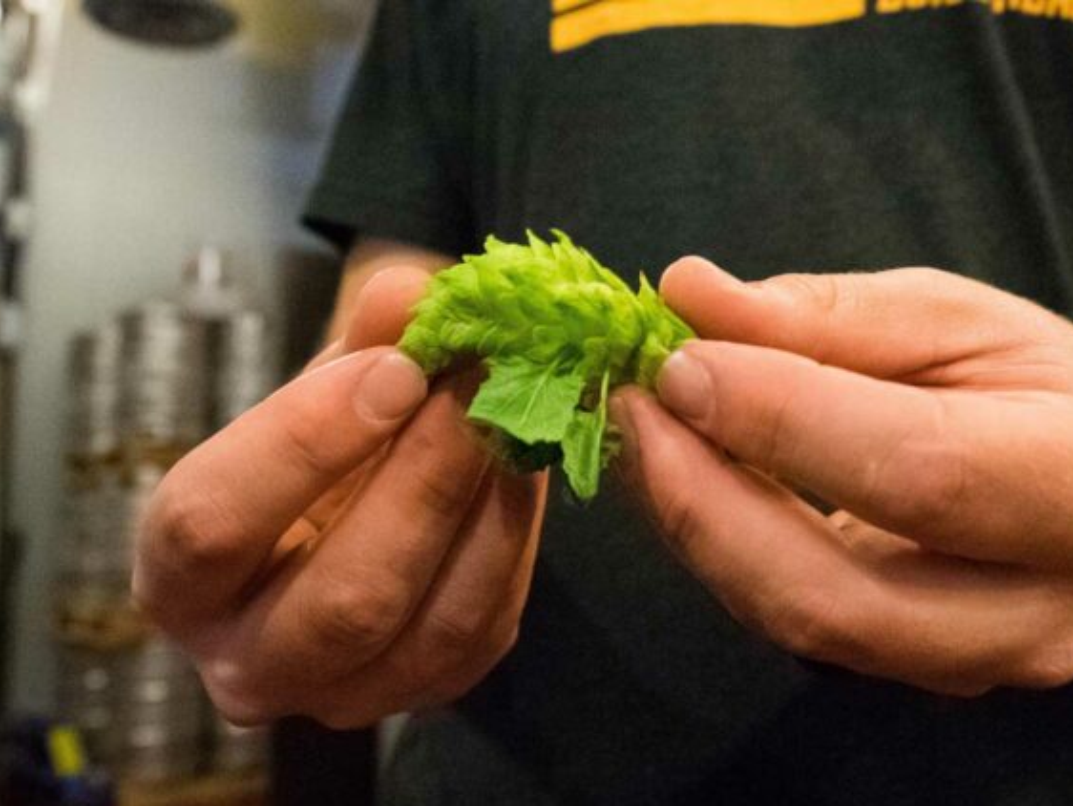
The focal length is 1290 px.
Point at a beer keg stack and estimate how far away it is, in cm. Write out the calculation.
Pixel: (105, 505)
Endpoints: (125, 784), (195, 258)
Span in pixels = sqrt((195 - 125)**2 + (784 - 258)**2) = 531 px
Real span ~ 195.8 cm
Distance = focal length * real span / span in pixels = 1290 * 195.8 / 531 = 475.7 cm
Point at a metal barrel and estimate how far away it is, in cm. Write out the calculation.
Pixel: (163, 379)
Endpoints: (161, 302), (167, 449)
Span in pixels = sqrt((167 - 161)**2 + (449 - 302)**2) = 147 px
Real span ~ 53.9 cm
Distance = focal length * real span / span in pixels = 1290 * 53.9 / 147 = 473.0 cm
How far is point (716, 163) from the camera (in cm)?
113.4
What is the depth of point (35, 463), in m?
5.234
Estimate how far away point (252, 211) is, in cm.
575.7
